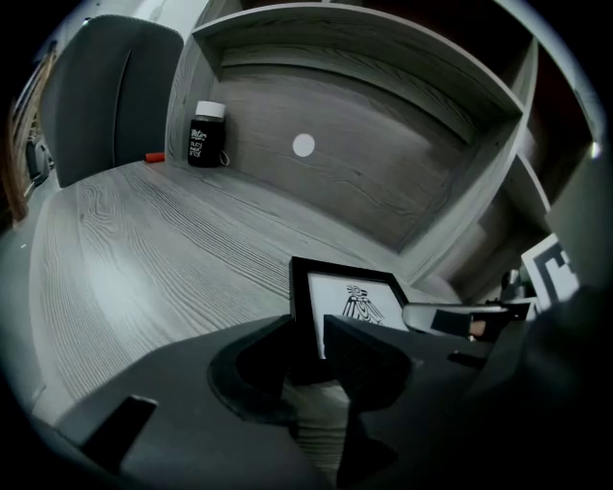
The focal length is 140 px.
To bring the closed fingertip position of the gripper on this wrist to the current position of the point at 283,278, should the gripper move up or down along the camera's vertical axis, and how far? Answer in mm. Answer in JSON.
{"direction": "up", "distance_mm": 19}

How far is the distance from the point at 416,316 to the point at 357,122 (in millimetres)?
323

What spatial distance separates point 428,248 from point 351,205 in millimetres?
177

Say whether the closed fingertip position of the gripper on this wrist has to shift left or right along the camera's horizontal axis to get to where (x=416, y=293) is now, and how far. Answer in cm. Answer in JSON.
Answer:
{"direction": "right", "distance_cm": 17.6}

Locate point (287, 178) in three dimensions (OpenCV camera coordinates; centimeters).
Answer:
(-4.3, -15.6, 32.3)

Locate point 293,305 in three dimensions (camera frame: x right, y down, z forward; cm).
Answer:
(-1.1, 5.4, 12.2)

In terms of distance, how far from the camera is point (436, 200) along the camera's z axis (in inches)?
9.14

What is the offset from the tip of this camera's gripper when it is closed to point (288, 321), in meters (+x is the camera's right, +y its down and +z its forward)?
(-0.020, 0.002, -0.013)

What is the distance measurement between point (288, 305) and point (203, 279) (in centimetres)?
7.8

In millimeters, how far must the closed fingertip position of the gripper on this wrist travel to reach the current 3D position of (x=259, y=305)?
47

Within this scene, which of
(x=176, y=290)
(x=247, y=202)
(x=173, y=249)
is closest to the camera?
(x=176, y=290)

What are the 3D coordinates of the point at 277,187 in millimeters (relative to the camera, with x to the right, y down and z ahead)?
(-70, -142, 338)

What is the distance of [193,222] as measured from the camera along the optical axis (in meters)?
0.15

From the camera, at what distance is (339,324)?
82 millimetres

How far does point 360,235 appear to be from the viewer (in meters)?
0.29

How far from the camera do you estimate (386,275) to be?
0.19m

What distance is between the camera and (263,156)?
1.022 ft

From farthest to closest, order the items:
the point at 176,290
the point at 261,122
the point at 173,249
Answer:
the point at 261,122
the point at 173,249
the point at 176,290

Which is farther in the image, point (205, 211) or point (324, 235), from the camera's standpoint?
point (324, 235)

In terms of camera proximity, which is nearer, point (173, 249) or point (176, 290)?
point (176, 290)

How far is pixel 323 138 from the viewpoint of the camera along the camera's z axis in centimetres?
25.5

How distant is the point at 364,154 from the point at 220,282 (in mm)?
313

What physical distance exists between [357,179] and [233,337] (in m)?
0.32

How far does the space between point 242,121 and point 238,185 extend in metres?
0.18

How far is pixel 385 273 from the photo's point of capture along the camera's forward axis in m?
0.19

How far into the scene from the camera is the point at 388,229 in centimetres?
30.2

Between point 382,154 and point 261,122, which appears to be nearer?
point 382,154
